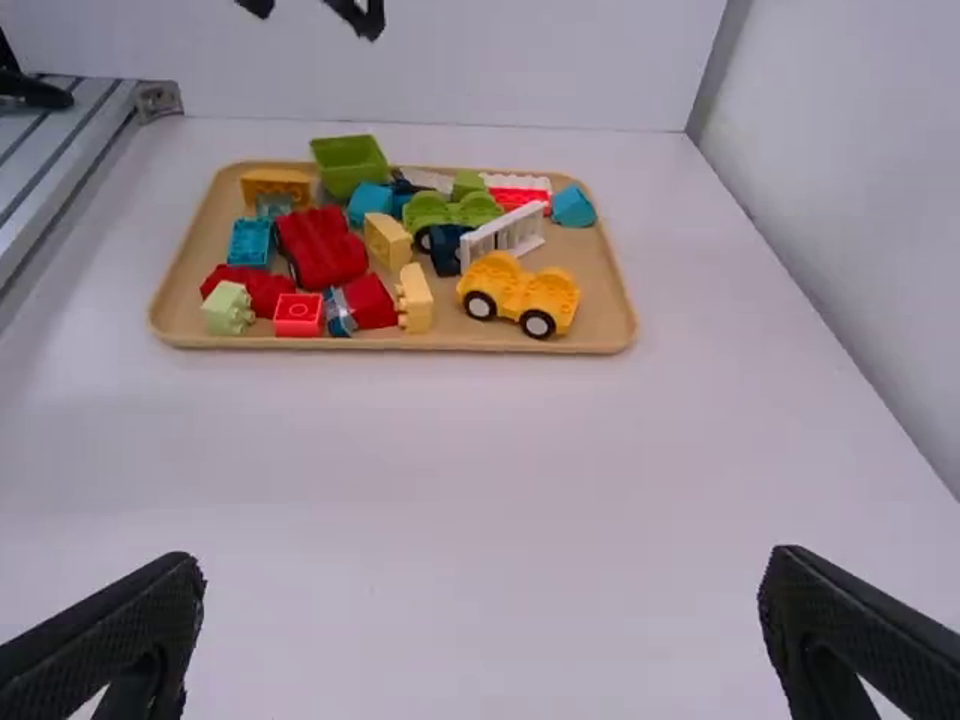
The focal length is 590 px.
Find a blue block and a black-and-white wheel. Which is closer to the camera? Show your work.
Blue block: at (575, 210), depth ≈ 57.5 cm
Black-and-white wheel: at (537, 323), depth ≈ 45.6 cm
Compare the depths: 45.6 < 57.5
Answer: black-and-white wheel
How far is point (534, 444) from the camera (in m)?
0.40
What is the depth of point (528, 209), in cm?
52.2
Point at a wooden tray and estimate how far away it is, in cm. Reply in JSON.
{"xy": [605, 323], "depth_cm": 48.8}
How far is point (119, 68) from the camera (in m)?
0.64
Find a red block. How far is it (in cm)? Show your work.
Location: (297, 314)
Opposite edges: (275, 315), (321, 315)
Size in the image = 321 − 275 = 46 px
True size ≈ 3.3 cm
Distance from the camera = focal length × true size ÷ size in the image = 590 × 3.3 ÷ 46 = 42.3 cm
